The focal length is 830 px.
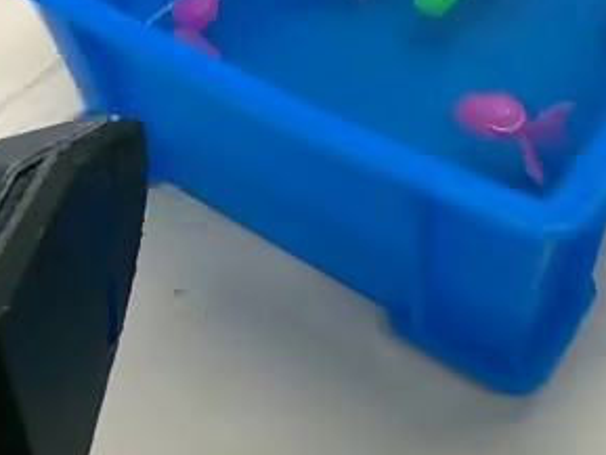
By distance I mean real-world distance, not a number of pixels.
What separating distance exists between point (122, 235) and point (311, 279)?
0.169 metres

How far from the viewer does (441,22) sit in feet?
0.984

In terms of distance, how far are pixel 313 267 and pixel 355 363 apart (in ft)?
0.121

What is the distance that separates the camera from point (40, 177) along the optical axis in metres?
0.072

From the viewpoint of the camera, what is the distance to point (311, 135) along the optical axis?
0.195 meters

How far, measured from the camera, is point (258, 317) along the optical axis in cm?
24.7

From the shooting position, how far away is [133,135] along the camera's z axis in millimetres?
93

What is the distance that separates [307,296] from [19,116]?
137 millimetres

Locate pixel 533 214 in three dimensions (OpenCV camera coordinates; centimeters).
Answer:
(4.9, -0.3, 17.3)

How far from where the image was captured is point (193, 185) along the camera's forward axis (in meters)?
0.272

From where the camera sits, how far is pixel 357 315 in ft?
0.806

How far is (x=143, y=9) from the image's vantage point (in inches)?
11.83

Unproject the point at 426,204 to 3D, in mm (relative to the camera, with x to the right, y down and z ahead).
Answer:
(29, -6, 193)

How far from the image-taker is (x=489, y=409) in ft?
0.721

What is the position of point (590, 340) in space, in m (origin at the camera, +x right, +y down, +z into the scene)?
(0.082, 0.032, 0.230)

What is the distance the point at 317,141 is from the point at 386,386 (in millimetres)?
75

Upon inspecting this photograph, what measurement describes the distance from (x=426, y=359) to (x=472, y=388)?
16 millimetres
